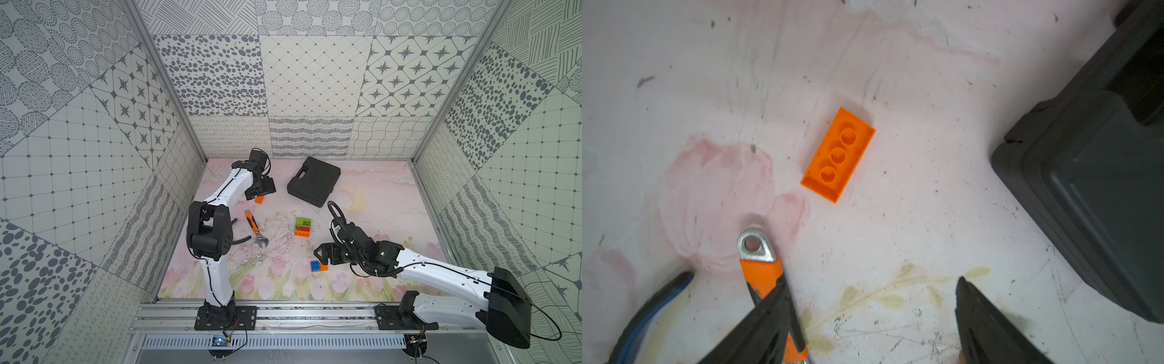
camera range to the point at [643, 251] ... 17.2 cm
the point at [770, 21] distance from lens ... 15.4 cm
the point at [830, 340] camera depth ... 20.9 cm
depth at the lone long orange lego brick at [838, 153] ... 16.5 cm
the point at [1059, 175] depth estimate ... 13.7 cm
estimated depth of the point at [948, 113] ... 18.4 cm
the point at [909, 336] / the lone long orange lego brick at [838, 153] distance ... 18.5 cm
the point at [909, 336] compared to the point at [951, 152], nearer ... The point at [951, 152]
